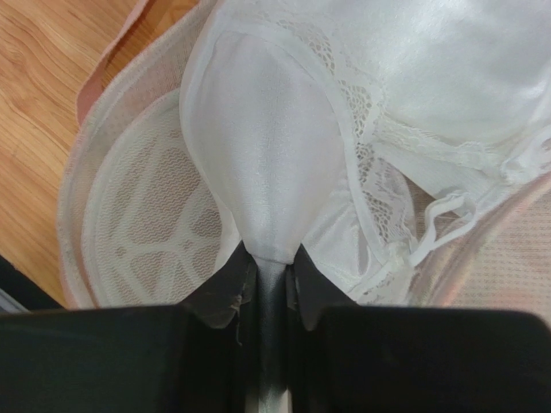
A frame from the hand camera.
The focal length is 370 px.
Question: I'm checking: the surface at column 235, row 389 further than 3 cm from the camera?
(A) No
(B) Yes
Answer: (B) Yes

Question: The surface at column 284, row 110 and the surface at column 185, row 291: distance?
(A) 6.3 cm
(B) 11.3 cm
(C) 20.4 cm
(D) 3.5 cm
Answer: (B) 11.3 cm

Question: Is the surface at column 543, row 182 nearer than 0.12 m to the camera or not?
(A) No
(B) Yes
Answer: (A) No

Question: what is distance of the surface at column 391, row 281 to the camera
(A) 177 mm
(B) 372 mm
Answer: (A) 177 mm

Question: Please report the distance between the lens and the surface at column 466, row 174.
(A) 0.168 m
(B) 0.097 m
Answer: (A) 0.168 m

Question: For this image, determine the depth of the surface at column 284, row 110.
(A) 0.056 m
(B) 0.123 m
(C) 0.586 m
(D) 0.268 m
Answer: (B) 0.123 m

